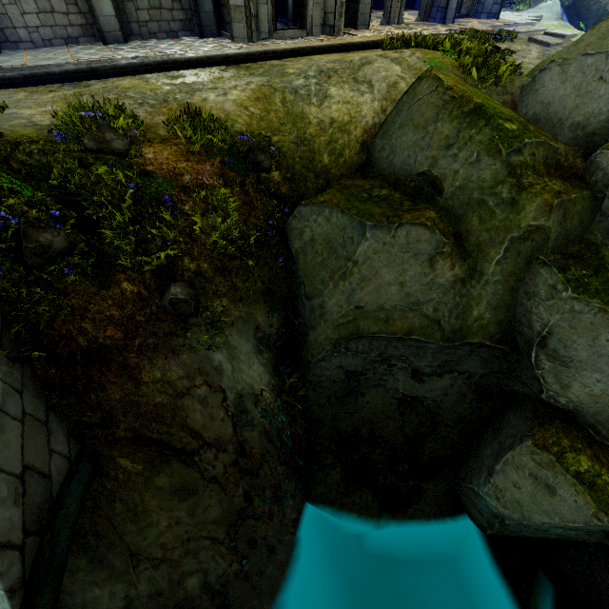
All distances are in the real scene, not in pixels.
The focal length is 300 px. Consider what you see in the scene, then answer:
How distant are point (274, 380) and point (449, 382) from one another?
4.04 metres

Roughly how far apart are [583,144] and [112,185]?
8.81 metres

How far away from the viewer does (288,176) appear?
23.6 ft

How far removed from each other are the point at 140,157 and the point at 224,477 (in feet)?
21.2

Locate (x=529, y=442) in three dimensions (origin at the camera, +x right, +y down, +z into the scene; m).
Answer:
(4.02, 2.47, 5.43)

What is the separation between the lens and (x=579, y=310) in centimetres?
470

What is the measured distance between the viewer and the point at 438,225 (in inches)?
217

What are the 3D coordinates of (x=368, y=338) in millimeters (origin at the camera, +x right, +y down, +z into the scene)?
(1430, 752, 6781)

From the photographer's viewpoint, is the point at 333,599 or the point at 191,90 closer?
the point at 191,90

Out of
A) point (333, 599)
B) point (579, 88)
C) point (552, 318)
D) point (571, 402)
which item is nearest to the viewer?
point (552, 318)

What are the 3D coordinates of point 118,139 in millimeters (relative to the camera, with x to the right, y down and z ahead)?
(-3229, -2866, 5285)

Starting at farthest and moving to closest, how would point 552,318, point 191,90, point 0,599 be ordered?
1. point 191,90
2. point 552,318
3. point 0,599

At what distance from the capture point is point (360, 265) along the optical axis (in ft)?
19.6

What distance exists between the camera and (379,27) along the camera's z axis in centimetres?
1338

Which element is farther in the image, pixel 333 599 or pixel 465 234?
pixel 333 599

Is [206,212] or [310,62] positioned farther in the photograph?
[310,62]

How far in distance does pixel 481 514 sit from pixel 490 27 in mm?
19873

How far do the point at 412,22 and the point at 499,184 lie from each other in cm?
1448

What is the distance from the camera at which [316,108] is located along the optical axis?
25.4 feet

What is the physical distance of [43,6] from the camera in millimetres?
9078

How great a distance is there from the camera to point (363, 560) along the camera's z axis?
9.21 metres

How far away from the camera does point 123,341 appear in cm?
508

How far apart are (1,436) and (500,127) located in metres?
8.22
